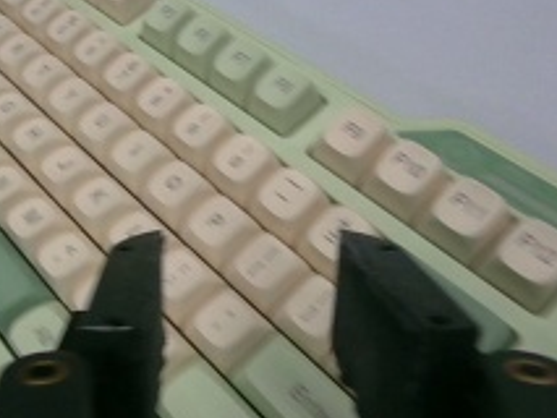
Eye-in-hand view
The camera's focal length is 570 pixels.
Query: Give me the range from the camera to the keyboard at pixel 79,95. Roughly is fine. Reply in plain English.
Result: Close to 19 cm.
Query: Give me the range from the camera to the spot at 168,197. Roughly is fine. Reply in plain English.
Result: Close to 17 cm.
Query: Give me the range from the camera to the spot at 367,306. Roughly is fine. Reply in plain English.
Result: Close to 9 cm.
Query: Give me the range from the camera to the spot at 372,382. Roughly is fine. Reply in plain English.
Result: Close to 9 cm.
Query: Give me the range from the camera to the spot at 333,111. Roughly is fine. Reply in plain English.
Result: Close to 18 cm.
Query: Give me the range from the camera to the spot at 84,155. Roughly is fine. Reply in plain English.
Result: Close to 18 cm.
